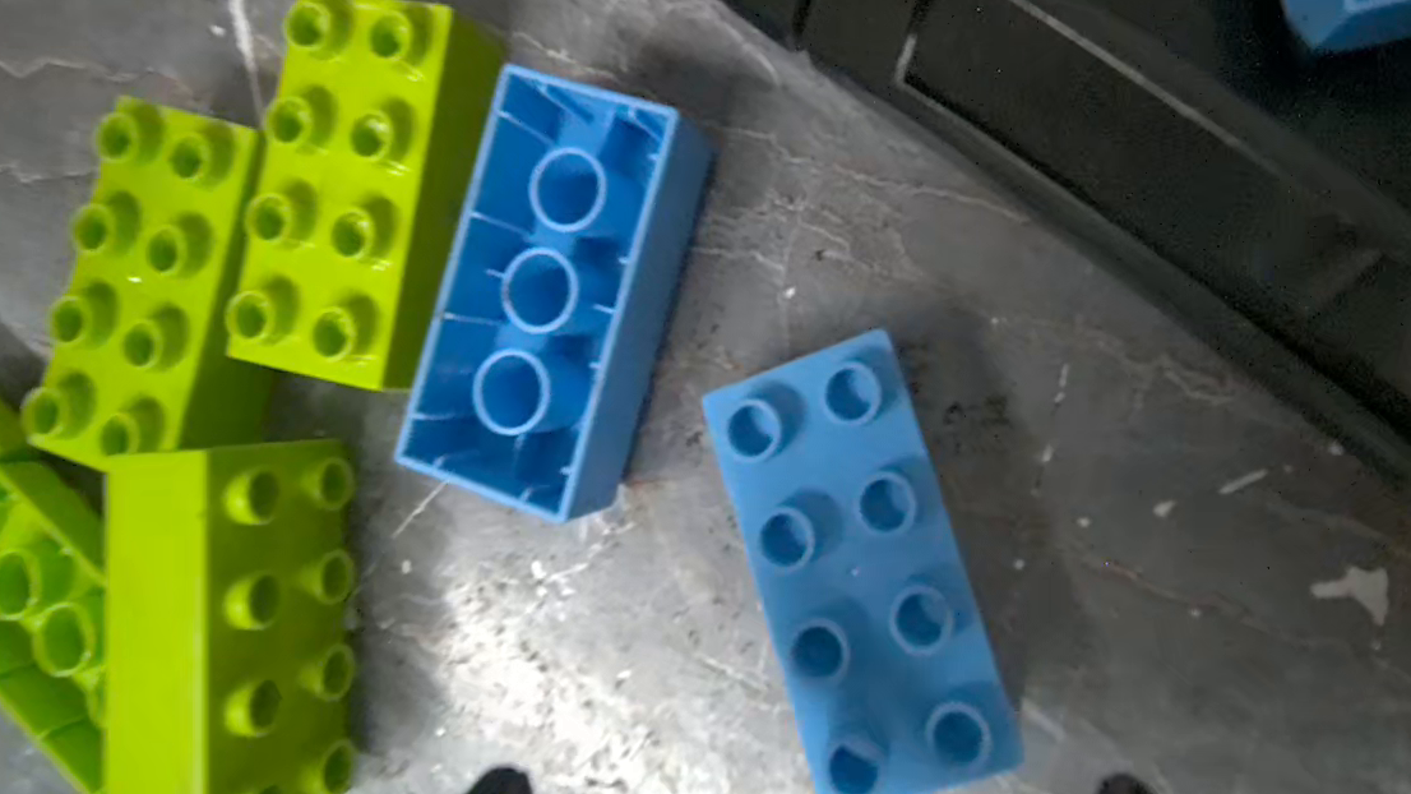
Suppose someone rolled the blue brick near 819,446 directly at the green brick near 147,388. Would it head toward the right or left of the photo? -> left
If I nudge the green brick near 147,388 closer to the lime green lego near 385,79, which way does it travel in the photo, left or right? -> right
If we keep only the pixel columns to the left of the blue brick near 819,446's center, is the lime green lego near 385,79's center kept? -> yes
